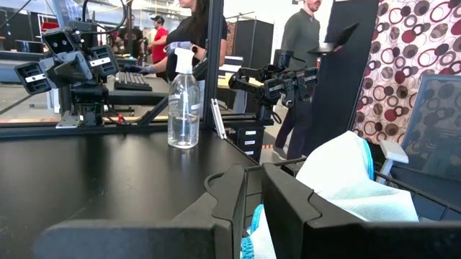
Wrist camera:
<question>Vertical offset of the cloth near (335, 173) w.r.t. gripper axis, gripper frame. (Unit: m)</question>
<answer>Down 0.085 m</answer>
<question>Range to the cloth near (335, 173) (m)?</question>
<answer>0.276 m</answer>
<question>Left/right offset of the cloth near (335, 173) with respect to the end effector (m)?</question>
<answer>Right 0.111 m</answer>
